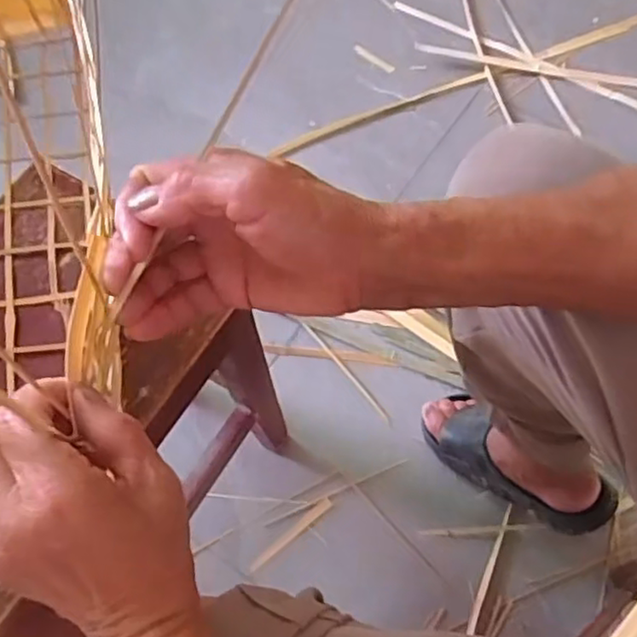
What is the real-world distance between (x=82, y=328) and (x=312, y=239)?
126mm

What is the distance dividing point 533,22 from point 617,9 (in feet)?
0.458

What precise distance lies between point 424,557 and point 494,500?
108 millimetres

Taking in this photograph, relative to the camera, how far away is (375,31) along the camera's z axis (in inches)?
45.17

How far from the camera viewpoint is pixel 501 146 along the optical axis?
0.402m

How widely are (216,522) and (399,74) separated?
753mm

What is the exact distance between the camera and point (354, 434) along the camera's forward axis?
2.669ft

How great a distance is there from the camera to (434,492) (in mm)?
778

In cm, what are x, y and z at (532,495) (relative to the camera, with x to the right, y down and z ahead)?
(23.4, 19.7, 69.5)

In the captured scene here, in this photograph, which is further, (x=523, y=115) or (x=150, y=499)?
(x=523, y=115)

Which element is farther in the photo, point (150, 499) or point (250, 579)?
point (250, 579)

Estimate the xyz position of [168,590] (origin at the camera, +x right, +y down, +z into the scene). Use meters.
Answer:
(-0.066, 0.121, 0.273)

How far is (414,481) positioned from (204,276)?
517 mm

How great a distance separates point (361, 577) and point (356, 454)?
0.151 metres

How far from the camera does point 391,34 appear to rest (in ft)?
3.746

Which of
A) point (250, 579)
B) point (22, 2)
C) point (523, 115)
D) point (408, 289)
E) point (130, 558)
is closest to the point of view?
point (130, 558)

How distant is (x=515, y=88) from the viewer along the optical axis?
1091 millimetres

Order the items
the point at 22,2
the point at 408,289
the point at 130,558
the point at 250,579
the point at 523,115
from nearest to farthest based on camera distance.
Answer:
the point at 130,558
the point at 408,289
the point at 22,2
the point at 250,579
the point at 523,115

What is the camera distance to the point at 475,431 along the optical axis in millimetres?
738

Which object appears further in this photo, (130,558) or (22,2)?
(22,2)

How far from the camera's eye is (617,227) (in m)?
0.311

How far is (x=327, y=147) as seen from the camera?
1048 millimetres

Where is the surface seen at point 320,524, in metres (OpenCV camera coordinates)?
(0.002, 0.254, 0.765)
